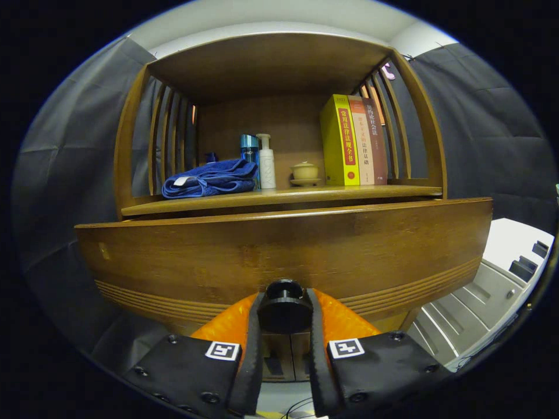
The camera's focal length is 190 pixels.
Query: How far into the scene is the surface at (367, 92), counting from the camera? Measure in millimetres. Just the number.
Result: 419
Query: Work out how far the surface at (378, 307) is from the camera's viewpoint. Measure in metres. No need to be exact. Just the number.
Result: 0.15
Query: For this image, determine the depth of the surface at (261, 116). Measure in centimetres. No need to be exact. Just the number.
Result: 58
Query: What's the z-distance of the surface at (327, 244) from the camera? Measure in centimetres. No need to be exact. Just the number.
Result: 15
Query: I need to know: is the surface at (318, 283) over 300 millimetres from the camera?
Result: Nope.
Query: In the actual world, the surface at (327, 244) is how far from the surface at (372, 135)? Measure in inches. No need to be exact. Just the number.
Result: 16
